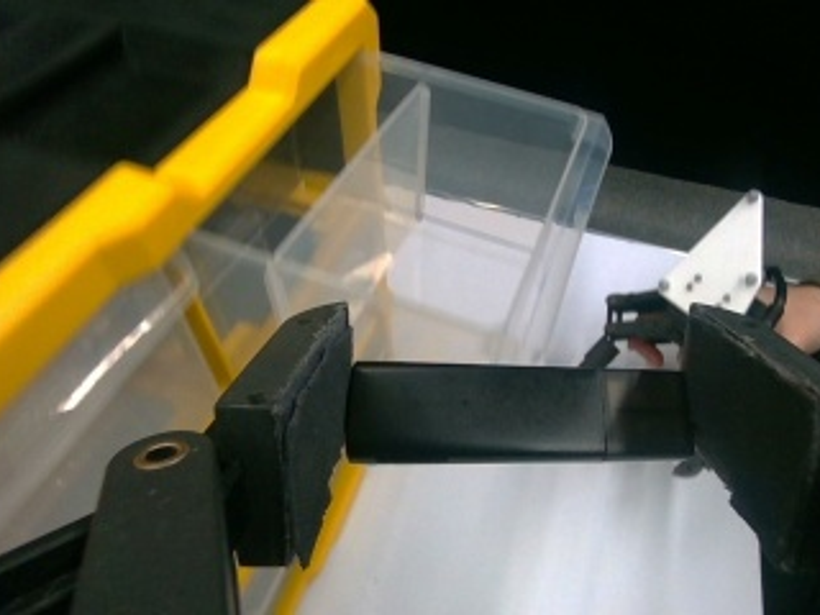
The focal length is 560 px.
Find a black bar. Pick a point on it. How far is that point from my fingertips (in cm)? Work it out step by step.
Where the fingertips would meet: pixel (519, 339), depth ≈ 11.2 cm
Black bar: pixel (434, 413), depth ≈ 8.3 cm
Ahead = object depth - fingertip depth = 8.3 - 11.2 = -2.9 cm
Right of the fingertips ≈ -1.5 cm
Down from the fingertips ≈ 0.9 cm
Straight-line distance = √(ahead² + right² + down²) = √((-2.9)² + (-1.5)² + 0.9²) = 3.4 cm
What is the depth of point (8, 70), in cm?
16.7
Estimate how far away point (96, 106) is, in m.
0.169
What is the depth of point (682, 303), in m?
0.343
